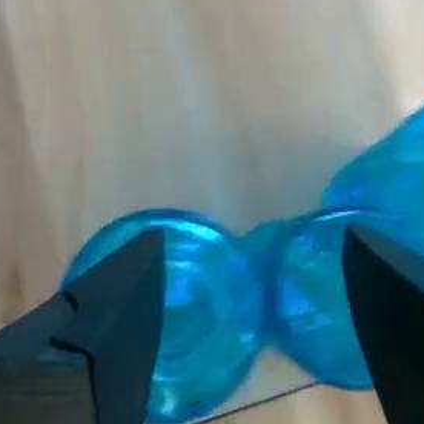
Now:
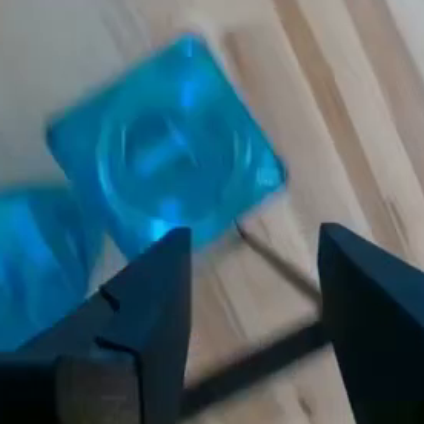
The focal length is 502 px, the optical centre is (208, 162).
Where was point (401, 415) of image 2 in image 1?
on the gripper
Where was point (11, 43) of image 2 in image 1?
[282, 89]
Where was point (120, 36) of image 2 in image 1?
[379, 100]
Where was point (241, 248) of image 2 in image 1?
out of view
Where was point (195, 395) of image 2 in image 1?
out of view
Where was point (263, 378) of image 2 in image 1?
out of view
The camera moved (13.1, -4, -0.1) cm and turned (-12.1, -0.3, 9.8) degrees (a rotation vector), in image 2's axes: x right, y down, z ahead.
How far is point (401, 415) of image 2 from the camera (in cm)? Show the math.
Match in image 1: it moves with the camera, so can't triangulate
Depth ≈ 6.7 cm
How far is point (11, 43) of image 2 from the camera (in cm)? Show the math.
Match in image 1: (282, 89)
Lens distortion: small
Without the rotation = (282, 89) rotated by (12.1, 0.3, -9.8) degrees = (265, -37)
Parallax in x = 265 − 11 = 254 px
Pixels from centre = 265 − 208 = 57 px
Depth = (focal length × move right − pixels from centre × move ahead) ÷ parallax = (502 × 13.1 − 57 × (-0.1)) ÷ 254 = (6576.2 − (-5.7)) ÷ 254 = 6581.9 ÷ 254 = 25.9 cm
